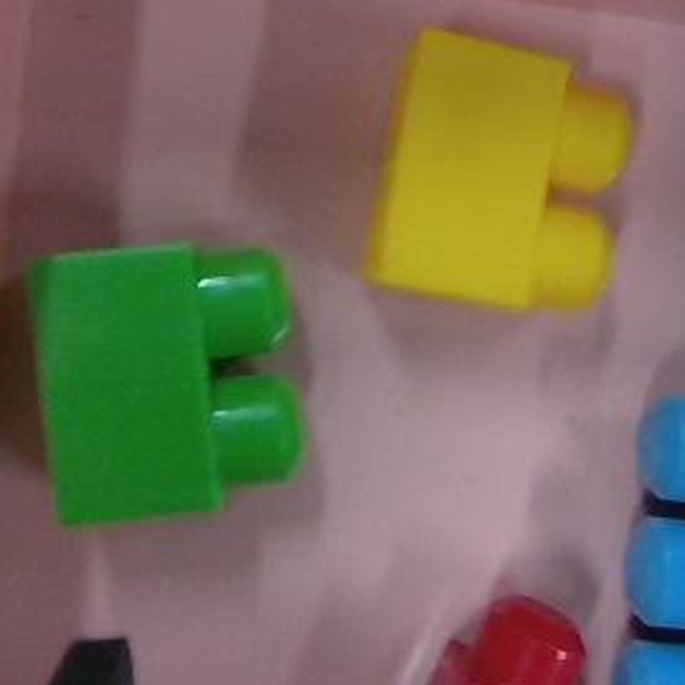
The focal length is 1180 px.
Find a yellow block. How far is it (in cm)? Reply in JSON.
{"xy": [495, 125], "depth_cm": 28.1}
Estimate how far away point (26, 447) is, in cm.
30.1
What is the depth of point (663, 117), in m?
0.319
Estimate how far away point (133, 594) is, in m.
0.304
